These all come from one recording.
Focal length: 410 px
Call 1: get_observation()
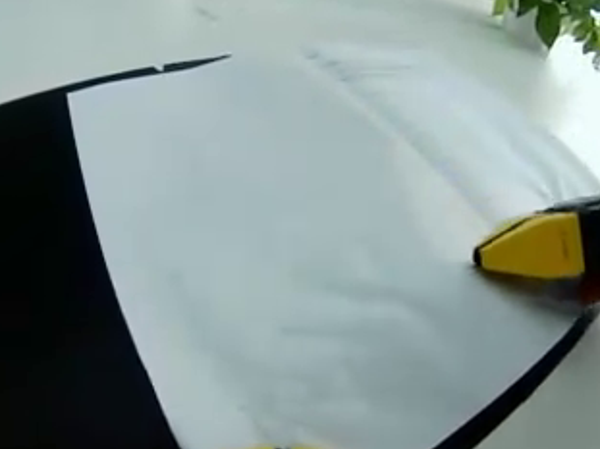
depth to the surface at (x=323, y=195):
20cm
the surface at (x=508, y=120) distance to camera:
33cm
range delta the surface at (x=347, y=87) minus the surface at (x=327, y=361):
15cm
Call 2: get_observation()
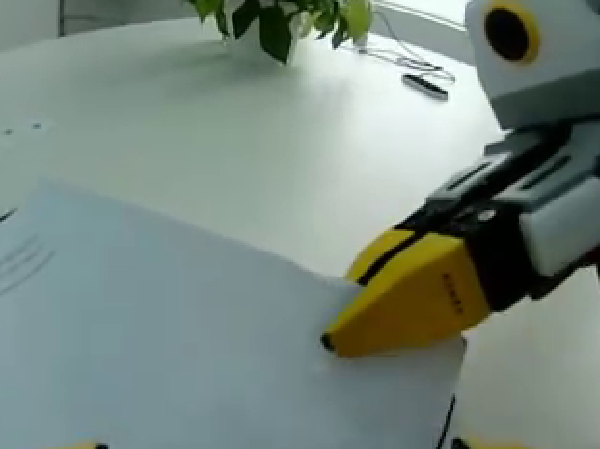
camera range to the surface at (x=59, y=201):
27cm
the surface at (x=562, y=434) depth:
18cm
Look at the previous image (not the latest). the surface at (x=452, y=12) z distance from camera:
74cm
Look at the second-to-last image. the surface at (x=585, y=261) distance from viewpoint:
15cm
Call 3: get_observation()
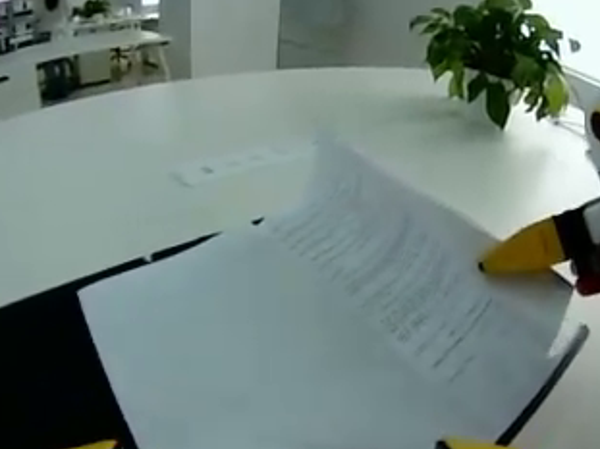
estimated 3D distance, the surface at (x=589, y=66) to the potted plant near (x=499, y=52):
174cm
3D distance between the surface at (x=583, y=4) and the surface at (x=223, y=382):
265cm
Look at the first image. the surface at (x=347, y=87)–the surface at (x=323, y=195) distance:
13cm
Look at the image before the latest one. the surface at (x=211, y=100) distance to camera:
50cm
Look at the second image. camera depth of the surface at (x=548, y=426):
18cm
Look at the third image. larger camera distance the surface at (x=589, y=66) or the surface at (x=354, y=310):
the surface at (x=589, y=66)
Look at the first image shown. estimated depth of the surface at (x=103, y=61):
29cm
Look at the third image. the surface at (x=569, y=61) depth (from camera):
189cm
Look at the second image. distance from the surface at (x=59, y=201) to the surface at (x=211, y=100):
28cm
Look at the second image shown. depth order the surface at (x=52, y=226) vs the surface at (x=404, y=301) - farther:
the surface at (x=52, y=226)
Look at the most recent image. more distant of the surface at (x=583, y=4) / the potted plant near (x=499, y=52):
the surface at (x=583, y=4)
